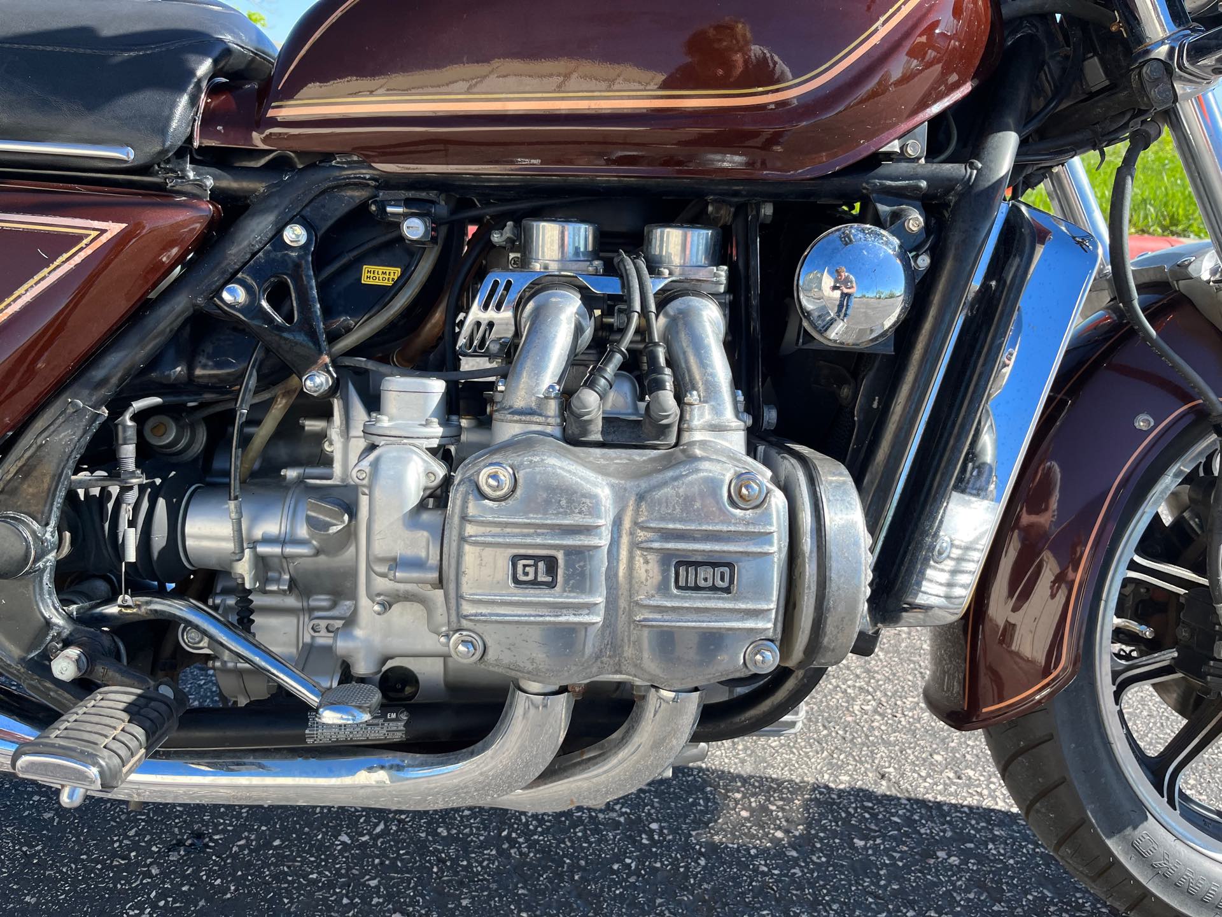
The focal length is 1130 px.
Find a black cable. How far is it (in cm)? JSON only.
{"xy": [423, 372], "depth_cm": 96.8}
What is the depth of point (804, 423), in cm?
107.3
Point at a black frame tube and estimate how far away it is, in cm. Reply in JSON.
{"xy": [953, 275], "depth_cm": 91.9}
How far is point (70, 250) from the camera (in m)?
0.905
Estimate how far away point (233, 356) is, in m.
0.973
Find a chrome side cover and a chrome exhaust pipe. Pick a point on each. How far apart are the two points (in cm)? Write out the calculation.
Chrome side cover: pixel (1000, 419), depth ≈ 96.2 cm
Chrome exhaust pipe: pixel (617, 756), depth ≈ 95.6 cm
Offset across the image ≈ 43.1 cm
Depth offset = 96.2 - 95.6 = 0.6 cm
Total distance = √(offset across the image² + depth offset²) = √(43.1² + 0.6²) = 43.1 cm
